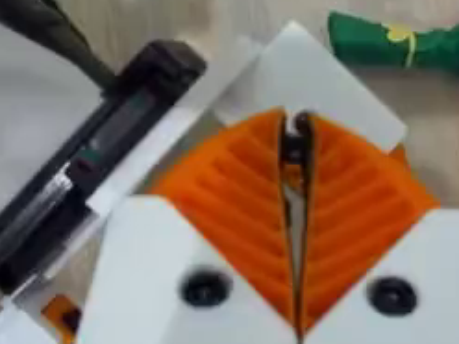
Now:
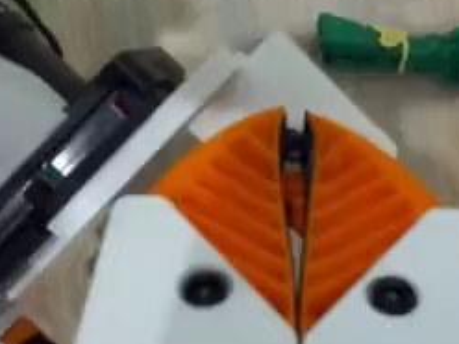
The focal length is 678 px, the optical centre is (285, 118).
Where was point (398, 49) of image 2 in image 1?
[405, 43]
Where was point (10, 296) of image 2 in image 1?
[47, 276]
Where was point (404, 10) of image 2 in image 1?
[410, 6]
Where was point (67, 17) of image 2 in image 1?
[89, 23]
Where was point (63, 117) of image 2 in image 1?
[100, 102]
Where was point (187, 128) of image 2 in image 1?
[212, 114]
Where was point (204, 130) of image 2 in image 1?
[231, 111]
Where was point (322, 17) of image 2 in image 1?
[332, 15]
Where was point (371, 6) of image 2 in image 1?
[378, 4]
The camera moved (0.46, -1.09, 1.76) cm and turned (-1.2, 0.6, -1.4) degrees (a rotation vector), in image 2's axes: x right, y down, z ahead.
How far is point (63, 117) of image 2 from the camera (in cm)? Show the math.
In image 1: (100, 102)
Lens distortion: small
Corrected for the turn = (100, 102) rotated by (1.2, -0.6, 1.4) degrees = (93, 83)
Parallax in y = 83 − 117 = -34 px
Pixels from centre = 83 − 118 = -35 px
Depth = (focal length × move down − pixels from centre × move ahead) ÷ parallax = (678 × (-1.09) − (-35) × 1.76) ÷ (-34) = (-739.02 − (-61.6)) ÷ (-34) = -677.42 ÷ (-34) = 19.9 cm
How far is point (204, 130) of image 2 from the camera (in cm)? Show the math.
In image 1: (231, 111)
Lens distortion: small
Corrected for the turn = (231, 111) rotated by (1.2, -0.6, 1.4) degrees = (224, 95)
Parallax in y = 95 − 130 = -35 px
Pixels from centre = 95 − 118 = -23 px
Depth = (focal length × move down − pixels from centre × move ahead) ÷ parallax = (678 × (-1.09) − (-23) × 1.76) ÷ (-35) = (-739.02 − (-40.48)) ÷ (-35) = -698.54 ÷ (-35) = 20.0 cm
